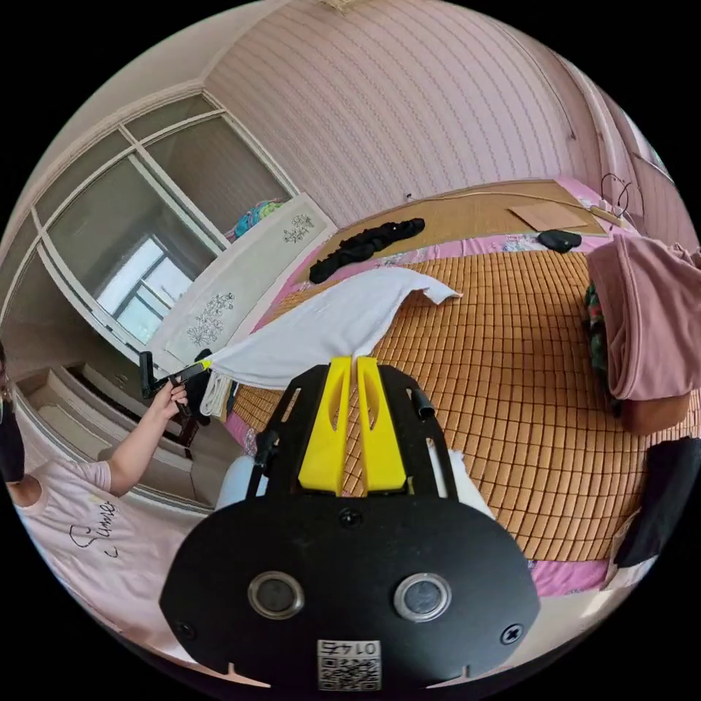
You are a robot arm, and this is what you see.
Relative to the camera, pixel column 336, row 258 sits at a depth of 1.081 m.
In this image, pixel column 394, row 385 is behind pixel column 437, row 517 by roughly 0.052 m.
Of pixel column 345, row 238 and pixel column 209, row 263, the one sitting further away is pixel column 345, row 238.
